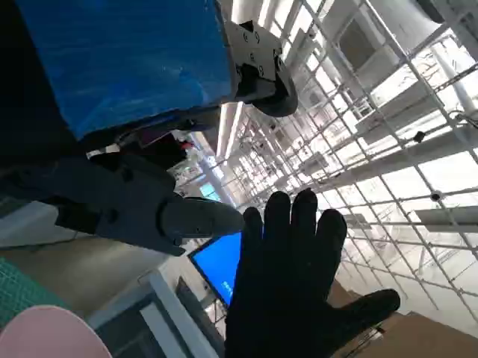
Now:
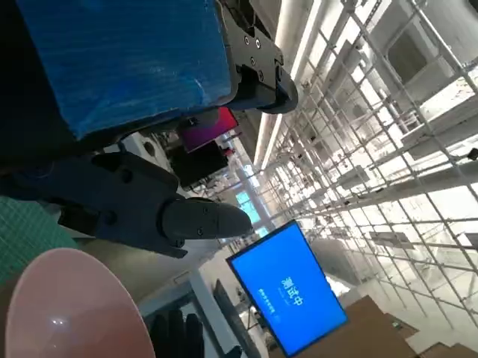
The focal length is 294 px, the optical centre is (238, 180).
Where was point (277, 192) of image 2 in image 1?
[242, 182]
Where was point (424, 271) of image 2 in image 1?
[381, 249]
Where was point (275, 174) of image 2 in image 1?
[239, 164]
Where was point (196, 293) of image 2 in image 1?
[158, 293]
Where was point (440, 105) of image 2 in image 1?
[388, 91]
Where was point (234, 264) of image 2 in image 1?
[195, 259]
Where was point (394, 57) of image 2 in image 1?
[345, 45]
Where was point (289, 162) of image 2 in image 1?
[251, 152]
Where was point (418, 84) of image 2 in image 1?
[368, 71]
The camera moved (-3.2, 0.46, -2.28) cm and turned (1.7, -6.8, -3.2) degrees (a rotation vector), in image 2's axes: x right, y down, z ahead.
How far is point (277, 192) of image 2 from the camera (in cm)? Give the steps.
Match in image 1: (242, 182)
Lens distortion: small
Without the rotation = (242, 182) rotated by (-1.7, 6.8, 3.2) degrees = (277, 192)
Parallax in x = 277 − 277 = 0 px, too small to triangulate
Estimated depth ≈ 592.1 cm
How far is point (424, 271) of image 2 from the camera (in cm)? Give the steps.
Match in image 1: (381, 249)
Lens distortion: small
Without the rotation = (381, 249) rotated by (-1.7, 6.8, 3.2) degrees = (424, 273)
Parallax in y = 273 − 271 = 2 px, too small to triangulate
Estimated depth ≈ 411.3 cm
